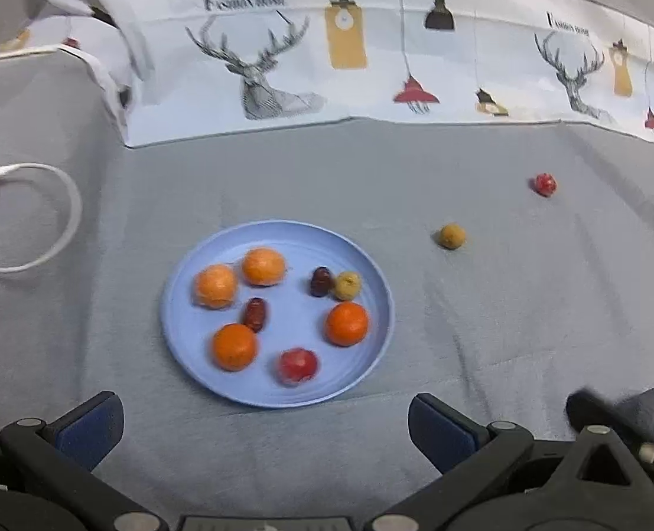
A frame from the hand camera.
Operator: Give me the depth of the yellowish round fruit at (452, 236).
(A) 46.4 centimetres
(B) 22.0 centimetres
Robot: A
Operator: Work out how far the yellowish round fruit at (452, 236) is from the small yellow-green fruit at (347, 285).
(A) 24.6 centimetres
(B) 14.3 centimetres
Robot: B
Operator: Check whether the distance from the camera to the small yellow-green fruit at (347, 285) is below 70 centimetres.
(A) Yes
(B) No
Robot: A
